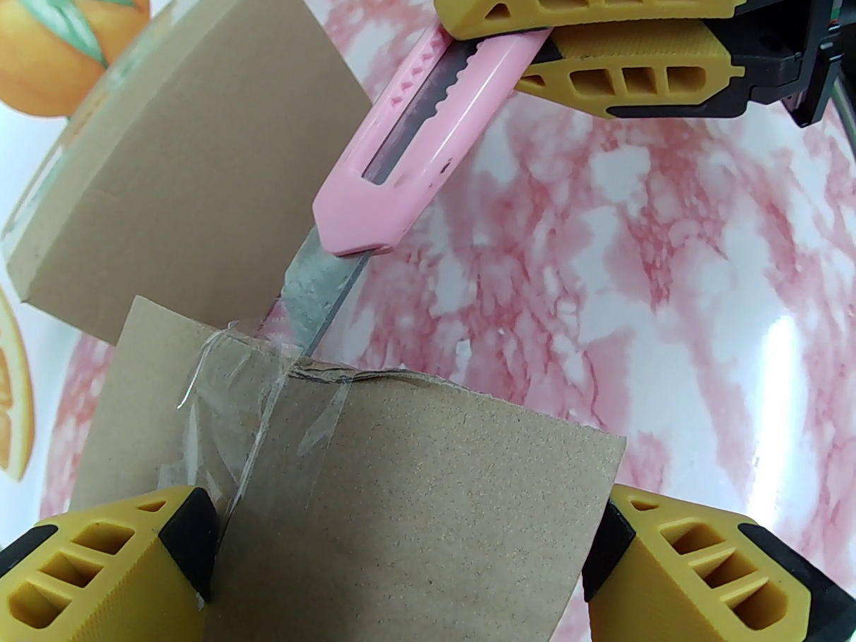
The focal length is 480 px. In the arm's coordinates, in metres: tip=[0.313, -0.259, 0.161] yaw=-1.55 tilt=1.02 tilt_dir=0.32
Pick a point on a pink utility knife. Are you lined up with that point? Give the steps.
Pink utility knife: pixel (451, 85)
Going straight down, the gripper lands at: (369, 502)
Gap right in the picture ≈ 0.033 m
Gap up in the picture ≈ 0.079 m
Picture right, in the arm's axes = (cos(yaw), sin(yaw)) = (cos(-1.55), sin(-1.55)) = (0.021, -1.000)
Picture up, in the arm's axes = (-sin(yaw), cos(yaw)) = (1.000, 0.021)
Move = gap right * picture right + gap up * picture up = 0.033 * (0.021, -1.000) + 0.079 * (1.000, 0.021) = (0.080, -0.031) m
Target = tip + move = (0.313, -0.259) + (0.080, -0.031) = (0.393, -0.290) m
Length of the move = sqrt(0.080^2 + (-0.031)^2) = 0.086 m
Lined up (within 0.02 m)? 0.086 >= 0.02, so no
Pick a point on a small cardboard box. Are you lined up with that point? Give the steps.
Small cardboard box: pixel (207, 140)
Going straight down, the gripper lands at: (369, 502)
Gap right in the picture ≈ -0.111 m
Gap up in the picture ≈ 0.176 m
Picture right, in the arm's axes = (cos(yaw), sin(yaw)) = (cos(-1.55), sin(-1.55)) = (0.021, -1.000)
Picture up, in the arm's axes = (-sin(yaw), cos(yaw)) = (1.000, 0.021)
Move = gap right * picture right + gap up * picture up = -0.111 * (0.021, -1.000) + 0.176 * (1.000, 0.021) = (0.174, 0.115) m
Target = tip + move = (0.313, -0.259) + (0.174, 0.115) = (0.487, -0.144) m
Length of the move = sqrt(0.174^2 + 0.115^2) = 0.209 m
Lined up (within 0.02 m)? 0.209 >= 0.02, so no
